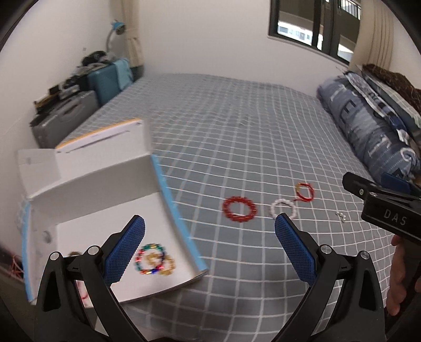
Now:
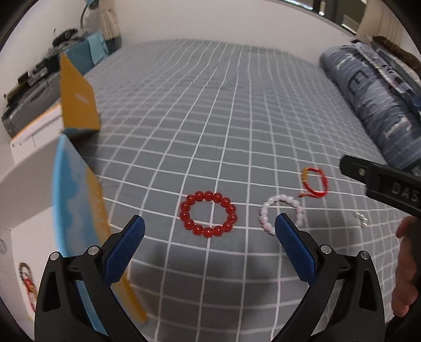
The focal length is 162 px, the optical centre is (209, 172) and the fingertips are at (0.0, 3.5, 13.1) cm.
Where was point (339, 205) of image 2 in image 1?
[322, 206]
